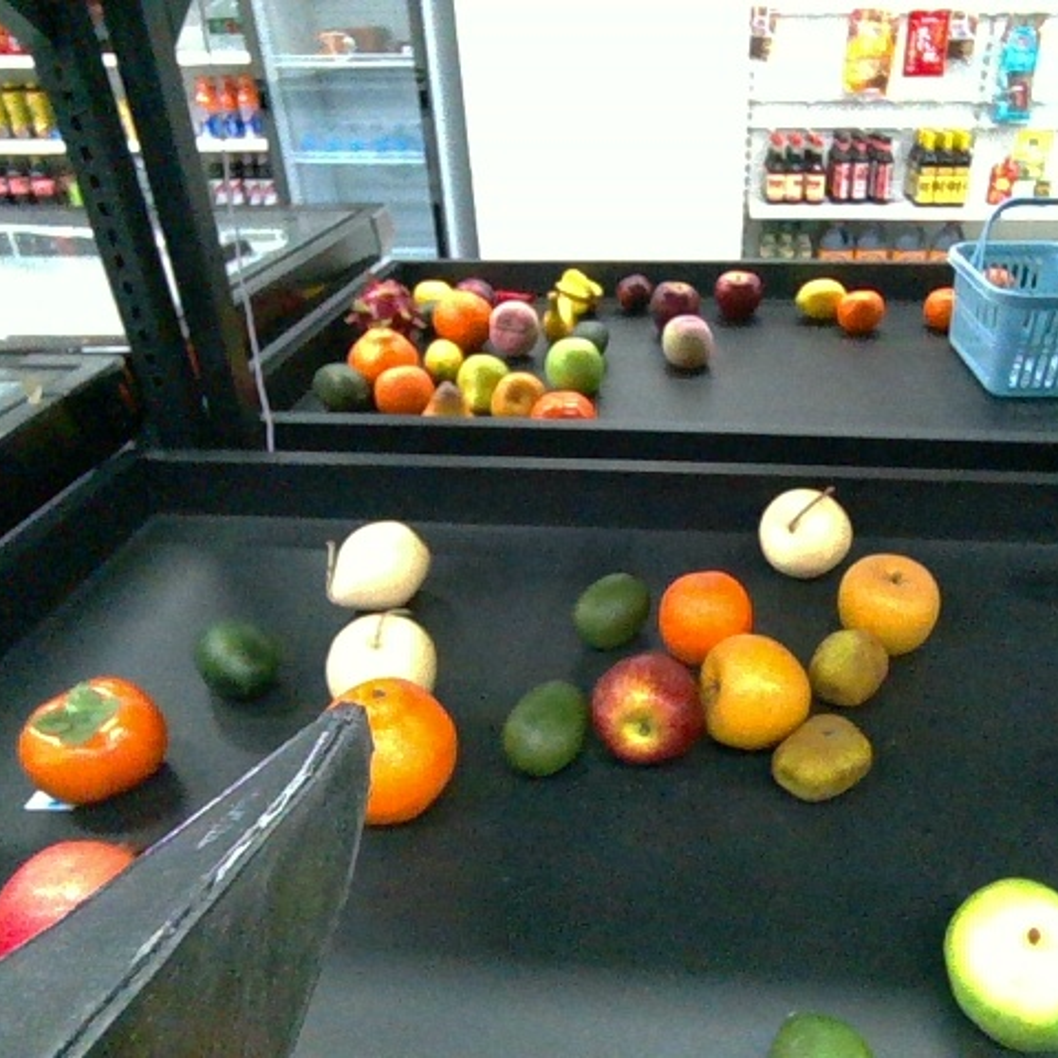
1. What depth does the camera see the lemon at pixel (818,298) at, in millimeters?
1566 mm.
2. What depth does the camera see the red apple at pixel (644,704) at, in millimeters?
631 mm.
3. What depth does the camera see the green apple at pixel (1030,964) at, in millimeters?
467 mm.
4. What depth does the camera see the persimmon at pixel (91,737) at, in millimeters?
595 mm.
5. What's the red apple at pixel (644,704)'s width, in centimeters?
7.9 cm.
